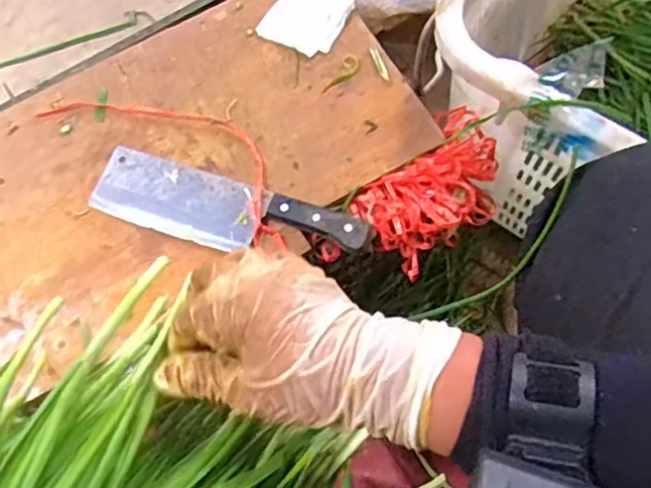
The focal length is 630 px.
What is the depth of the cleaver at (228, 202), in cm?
59.9
